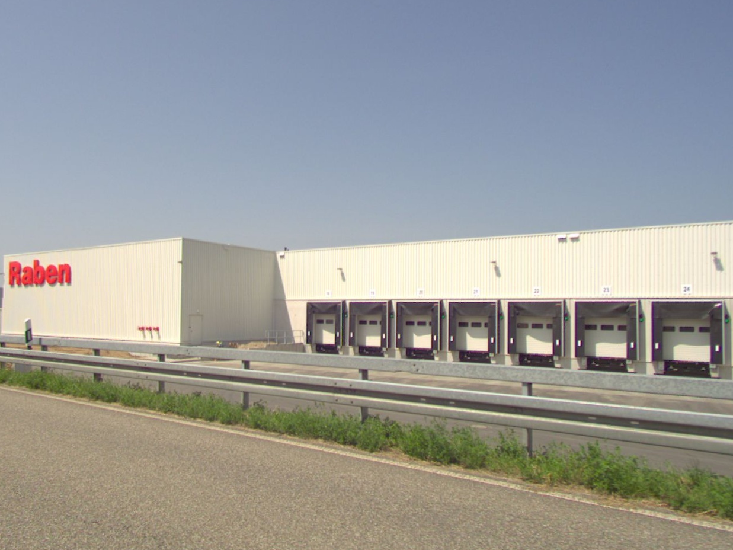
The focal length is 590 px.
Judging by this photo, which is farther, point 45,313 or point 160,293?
point 45,313

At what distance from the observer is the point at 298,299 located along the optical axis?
49.3m

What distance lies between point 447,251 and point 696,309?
15.0 meters

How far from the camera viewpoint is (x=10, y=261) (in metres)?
52.5

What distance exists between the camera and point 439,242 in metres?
43.6

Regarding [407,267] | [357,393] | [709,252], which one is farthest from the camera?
[407,267]

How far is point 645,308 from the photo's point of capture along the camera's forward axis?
37177mm

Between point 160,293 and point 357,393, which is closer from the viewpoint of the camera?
point 357,393

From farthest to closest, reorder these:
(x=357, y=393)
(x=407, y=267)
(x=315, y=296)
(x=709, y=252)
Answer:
1. (x=315, y=296)
2. (x=407, y=267)
3. (x=709, y=252)
4. (x=357, y=393)

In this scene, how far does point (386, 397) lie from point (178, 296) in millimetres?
22778

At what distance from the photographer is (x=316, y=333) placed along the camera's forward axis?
48458mm

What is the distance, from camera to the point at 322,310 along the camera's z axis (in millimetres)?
47049

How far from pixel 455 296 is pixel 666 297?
40.7ft

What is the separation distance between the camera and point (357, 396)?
78.0ft

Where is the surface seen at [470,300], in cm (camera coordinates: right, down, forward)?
(697, 172, 4211)

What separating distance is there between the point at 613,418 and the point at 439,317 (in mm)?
22853

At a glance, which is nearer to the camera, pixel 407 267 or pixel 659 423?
pixel 659 423

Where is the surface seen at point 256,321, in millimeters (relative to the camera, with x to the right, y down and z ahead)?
(-9185, 3751, 48375)

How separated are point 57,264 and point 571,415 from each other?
4431 cm

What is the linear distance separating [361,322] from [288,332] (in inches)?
269

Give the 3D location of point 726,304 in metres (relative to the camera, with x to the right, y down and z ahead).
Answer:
(19.17, 1.62, 35.14)

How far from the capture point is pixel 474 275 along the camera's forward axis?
42.2 m

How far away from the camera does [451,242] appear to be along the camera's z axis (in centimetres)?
4316
